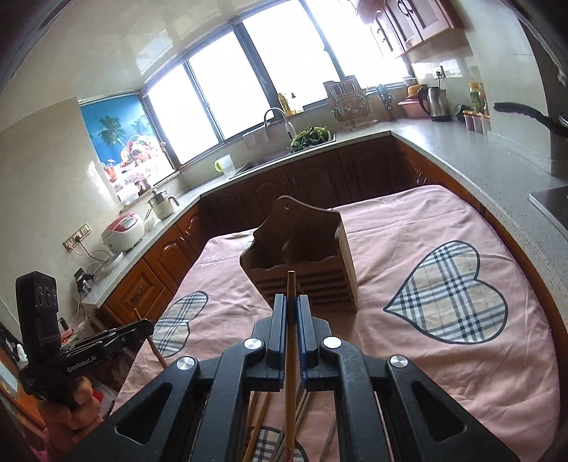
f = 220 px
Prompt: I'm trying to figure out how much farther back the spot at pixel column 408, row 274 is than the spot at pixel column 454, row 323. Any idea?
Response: About 11.0 centimeters

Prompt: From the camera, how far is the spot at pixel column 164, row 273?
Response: About 115.6 centimeters

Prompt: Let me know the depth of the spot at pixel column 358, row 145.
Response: About 114.9 centimeters

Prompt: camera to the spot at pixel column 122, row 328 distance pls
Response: About 16.1 centimeters

